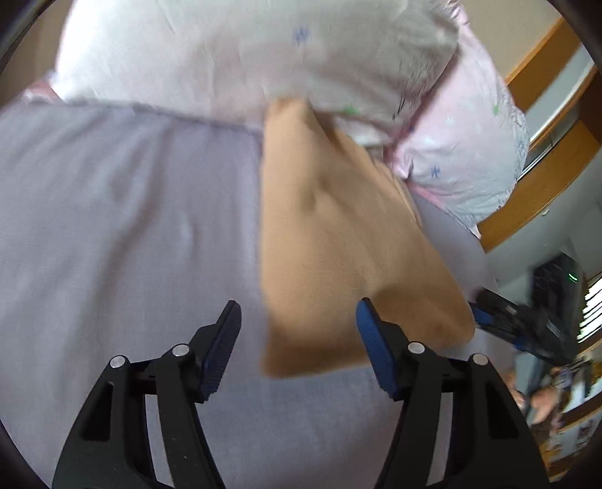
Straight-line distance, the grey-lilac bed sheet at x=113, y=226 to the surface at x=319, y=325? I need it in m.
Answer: Approx. 0.145 metres.
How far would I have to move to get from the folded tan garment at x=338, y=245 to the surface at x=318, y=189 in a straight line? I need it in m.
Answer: Approx. 0.046 metres.
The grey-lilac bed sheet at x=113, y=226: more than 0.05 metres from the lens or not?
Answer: Yes.
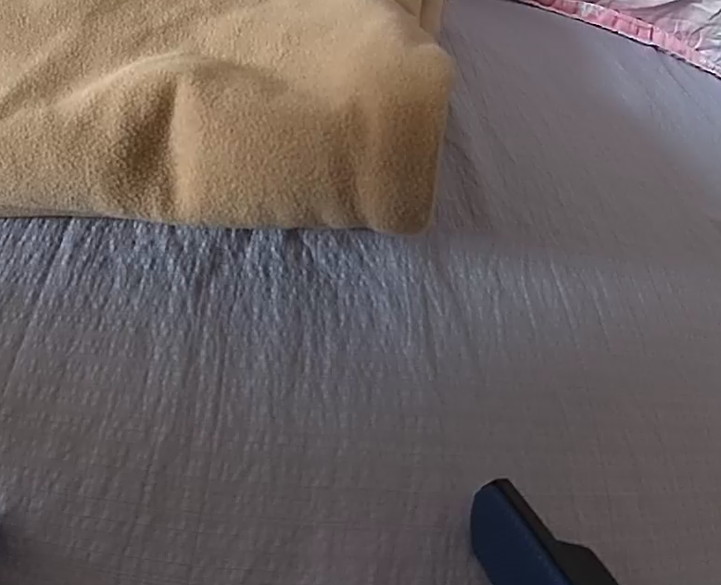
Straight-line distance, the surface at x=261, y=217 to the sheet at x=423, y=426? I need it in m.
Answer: Approx. 0.068 metres.
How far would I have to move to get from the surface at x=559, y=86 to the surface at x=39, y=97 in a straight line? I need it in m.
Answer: Approx. 0.242 metres.
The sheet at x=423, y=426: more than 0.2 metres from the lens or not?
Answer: No.
